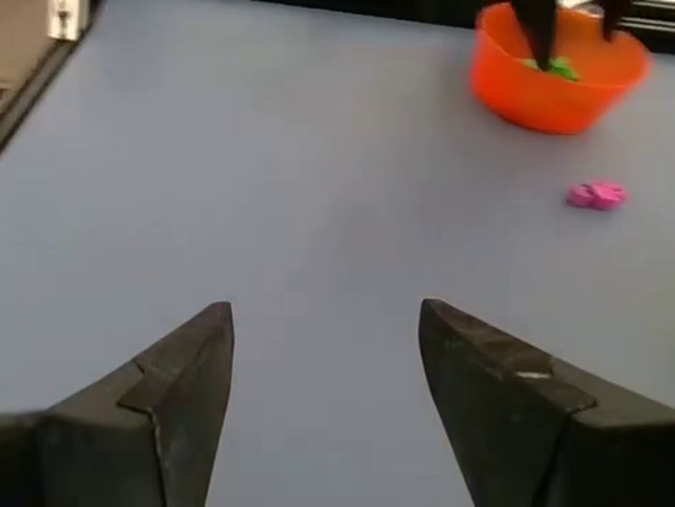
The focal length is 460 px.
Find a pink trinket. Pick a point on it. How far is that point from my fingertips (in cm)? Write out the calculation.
Where the fingertips would meet: at (328, 332), depth ≈ 10.9 cm
Pink trinket: at (596, 196), depth ≈ 27.4 cm
Forward = object depth − fingertip depth = 27.4 − 10.9 = 16.5 cm
Right of the fingertips ≈ 17.8 cm
Down from the fingertips ≈ -5.3 cm
Total distance = √(forward² + right² + down²) = √(16.5² + 17.8² + (-5.3)²) = 24.8 cm
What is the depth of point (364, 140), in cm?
30.8
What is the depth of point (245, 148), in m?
0.294
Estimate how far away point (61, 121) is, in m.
0.298
